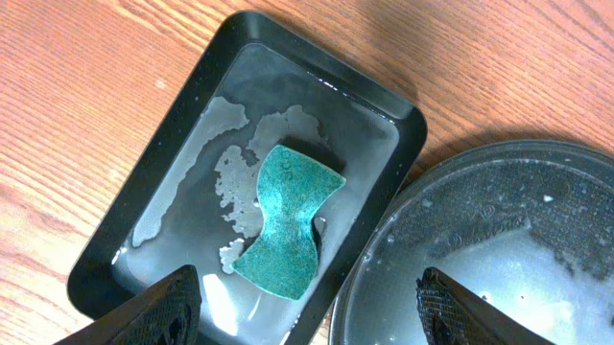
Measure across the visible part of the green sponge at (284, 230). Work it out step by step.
Actual span ~ 11.5 cm
Opposite edges: (266, 291), (308, 156)
Apparent span = sqrt((308 - 266)**2 + (291 - 156)**2) = 141 px
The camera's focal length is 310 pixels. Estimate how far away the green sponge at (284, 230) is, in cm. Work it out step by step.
Depth = focal length * actual span / apparent span = 310 * 11.5 / 141 = 25.3 cm
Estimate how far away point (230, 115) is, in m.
0.283
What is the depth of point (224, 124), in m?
0.283
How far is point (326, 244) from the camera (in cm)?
28.3
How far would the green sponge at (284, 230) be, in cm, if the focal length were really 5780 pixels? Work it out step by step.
Depth = focal length * actual span / apparent span = 5780 * 11.5 / 141 = 471.4 cm
